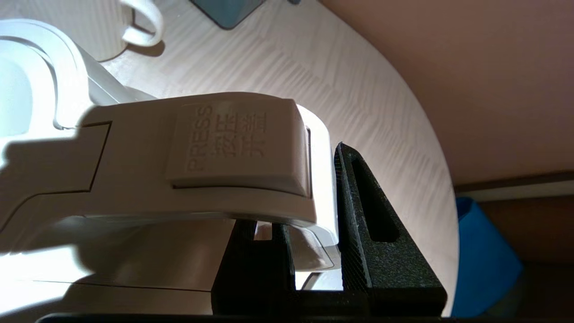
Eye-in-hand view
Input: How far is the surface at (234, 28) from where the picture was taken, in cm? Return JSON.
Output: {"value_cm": 37.8}
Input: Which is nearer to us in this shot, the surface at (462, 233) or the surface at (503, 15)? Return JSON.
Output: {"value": "surface at (503, 15)"}
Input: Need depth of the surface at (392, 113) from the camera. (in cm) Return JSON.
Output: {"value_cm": 45.4}
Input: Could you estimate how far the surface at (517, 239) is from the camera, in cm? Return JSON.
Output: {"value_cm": 74.2}
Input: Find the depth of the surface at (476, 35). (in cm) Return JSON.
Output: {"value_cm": 41.5}
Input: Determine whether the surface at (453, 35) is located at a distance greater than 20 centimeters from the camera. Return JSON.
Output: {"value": true}
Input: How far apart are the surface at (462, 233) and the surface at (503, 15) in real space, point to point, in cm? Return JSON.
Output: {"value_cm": 48.3}
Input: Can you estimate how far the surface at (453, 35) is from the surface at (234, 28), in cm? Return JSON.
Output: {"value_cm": 31.9}
